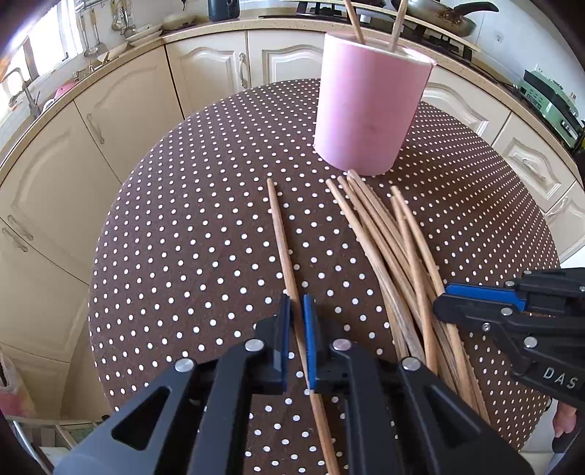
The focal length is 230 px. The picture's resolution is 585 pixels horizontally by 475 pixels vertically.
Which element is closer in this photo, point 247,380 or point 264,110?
point 247,380

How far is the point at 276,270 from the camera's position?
0.14m

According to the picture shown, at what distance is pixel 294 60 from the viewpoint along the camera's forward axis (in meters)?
0.51

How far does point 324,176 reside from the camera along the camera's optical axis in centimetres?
17.8

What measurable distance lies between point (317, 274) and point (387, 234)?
0.06 meters

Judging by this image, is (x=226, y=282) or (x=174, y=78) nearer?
(x=226, y=282)

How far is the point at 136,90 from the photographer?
1.767ft

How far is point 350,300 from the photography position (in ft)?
0.42

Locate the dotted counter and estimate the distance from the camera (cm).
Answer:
(182, 256), 14.1 cm

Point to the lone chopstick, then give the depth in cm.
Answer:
(281, 238), 14.7 cm

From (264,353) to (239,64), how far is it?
0.84m

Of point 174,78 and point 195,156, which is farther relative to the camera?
point 174,78

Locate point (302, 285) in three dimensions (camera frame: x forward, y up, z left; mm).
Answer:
(135, -25, -5)

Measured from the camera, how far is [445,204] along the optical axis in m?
0.17

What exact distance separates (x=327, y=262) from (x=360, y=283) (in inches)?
0.98

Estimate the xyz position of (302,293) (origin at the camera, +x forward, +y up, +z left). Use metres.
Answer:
(0.131, -0.029, -0.005)

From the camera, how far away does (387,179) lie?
18.0 centimetres

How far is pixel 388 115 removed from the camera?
128mm

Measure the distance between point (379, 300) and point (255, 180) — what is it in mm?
129
